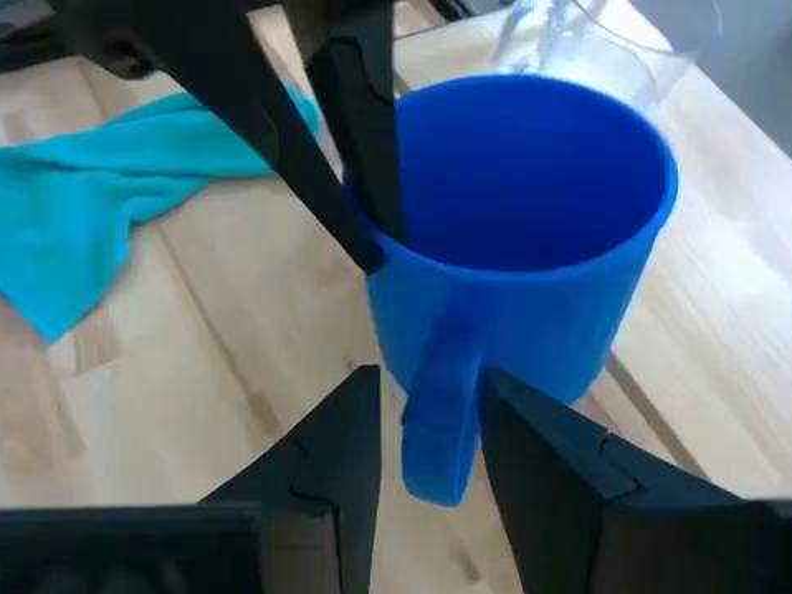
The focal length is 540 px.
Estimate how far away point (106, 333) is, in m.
0.365
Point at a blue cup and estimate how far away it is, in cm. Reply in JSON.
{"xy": [538, 167], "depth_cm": 17.4}
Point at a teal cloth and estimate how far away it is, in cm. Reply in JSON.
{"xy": [38, 205], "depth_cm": 38.1}
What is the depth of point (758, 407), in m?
0.252
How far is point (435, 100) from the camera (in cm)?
16.2
